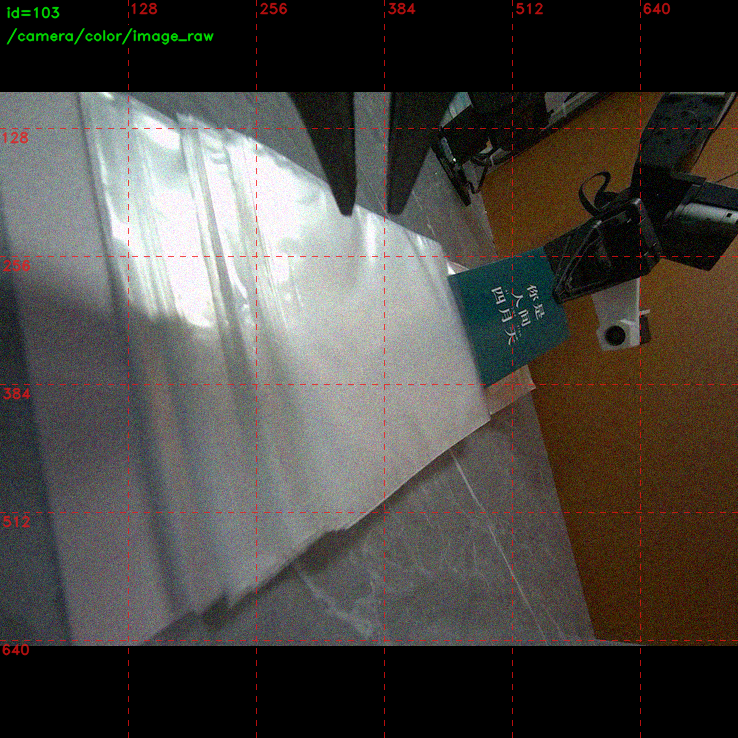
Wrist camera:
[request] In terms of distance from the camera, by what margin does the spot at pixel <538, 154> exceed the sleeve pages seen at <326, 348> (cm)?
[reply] 64.0 cm
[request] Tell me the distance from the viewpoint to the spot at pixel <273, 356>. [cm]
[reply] 11.2 cm
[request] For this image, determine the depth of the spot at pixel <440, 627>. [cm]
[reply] 16.5 cm
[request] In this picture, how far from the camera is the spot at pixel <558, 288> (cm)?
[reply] 31.9 cm
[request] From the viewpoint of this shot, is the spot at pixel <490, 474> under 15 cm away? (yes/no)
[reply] no
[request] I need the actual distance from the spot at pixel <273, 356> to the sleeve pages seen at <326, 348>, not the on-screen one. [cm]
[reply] 2.6 cm
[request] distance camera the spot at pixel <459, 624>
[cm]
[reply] 18.0 cm
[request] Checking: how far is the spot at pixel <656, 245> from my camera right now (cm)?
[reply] 30.7 cm
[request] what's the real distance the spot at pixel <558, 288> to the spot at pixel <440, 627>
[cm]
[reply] 30.2 cm
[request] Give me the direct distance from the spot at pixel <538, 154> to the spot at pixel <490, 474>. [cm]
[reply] 82.0 cm
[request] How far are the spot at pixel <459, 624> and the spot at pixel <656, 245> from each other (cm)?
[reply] 36.8 cm
